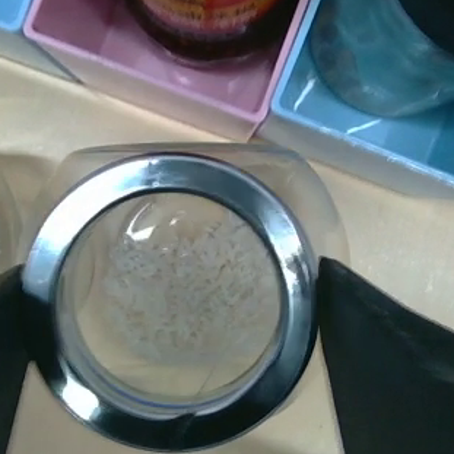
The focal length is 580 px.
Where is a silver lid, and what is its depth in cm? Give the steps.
Position in the image: (137, 422)
Opposite edges: (170, 152), (170, 450)
Size in pixels = 450 − 152 = 298 px
Physical size ≈ 6.9 cm
Depth = focal length × physical size / size in pixels = 580 × 6.9 / 298 = 13.4 cm
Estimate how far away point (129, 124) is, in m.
0.24
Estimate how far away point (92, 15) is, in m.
0.21
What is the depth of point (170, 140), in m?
0.23
